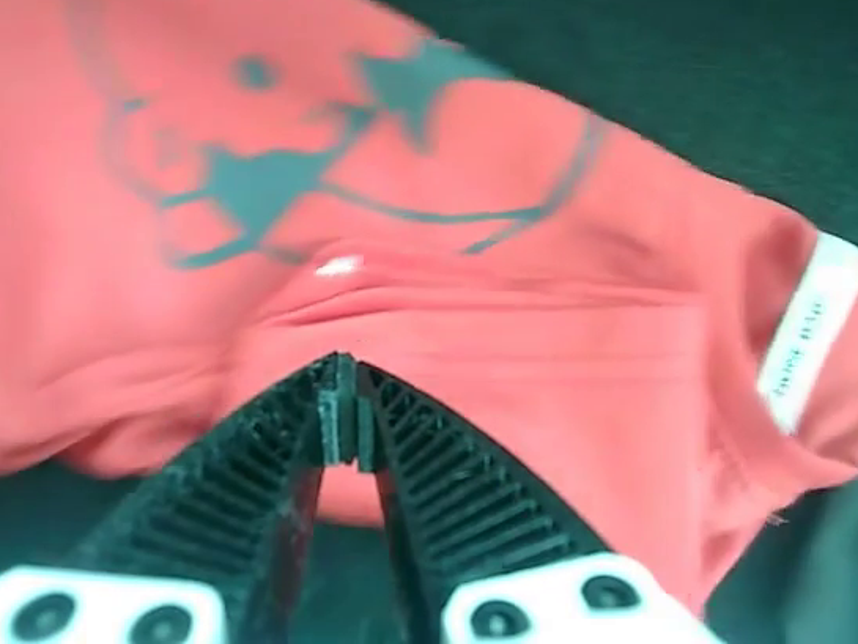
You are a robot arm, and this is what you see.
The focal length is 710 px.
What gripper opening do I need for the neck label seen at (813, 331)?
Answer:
1.4 cm
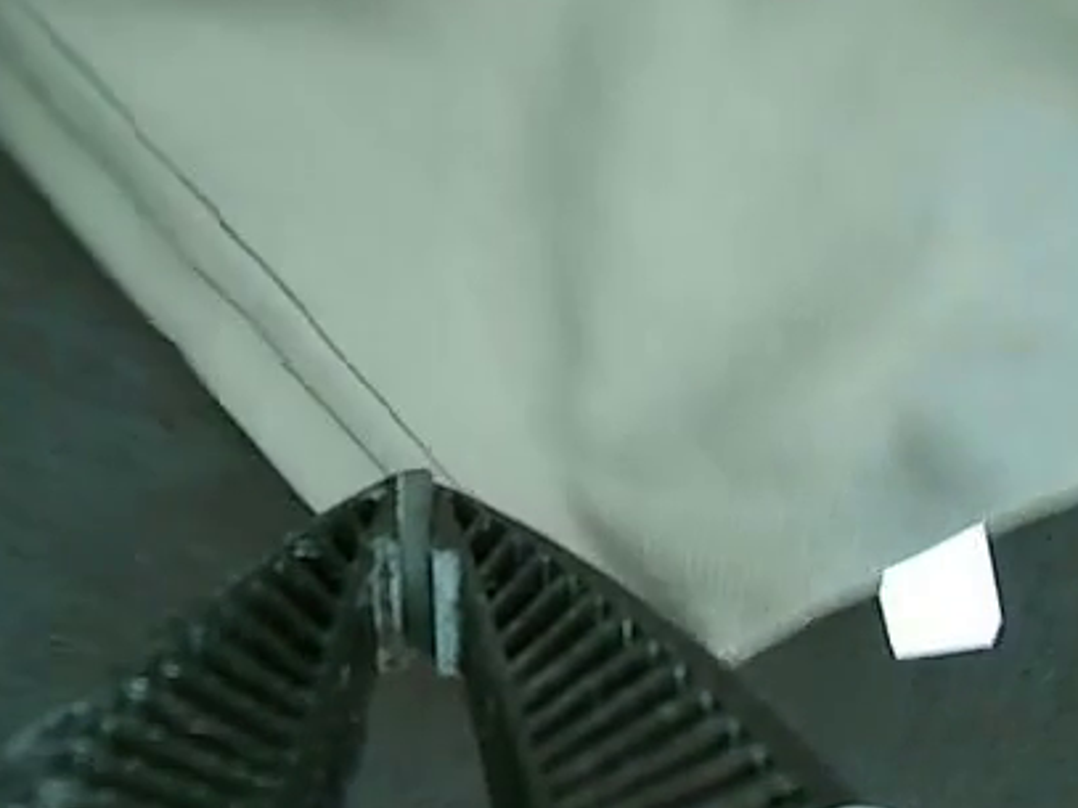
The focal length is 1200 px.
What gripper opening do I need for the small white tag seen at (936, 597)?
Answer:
1.9 cm
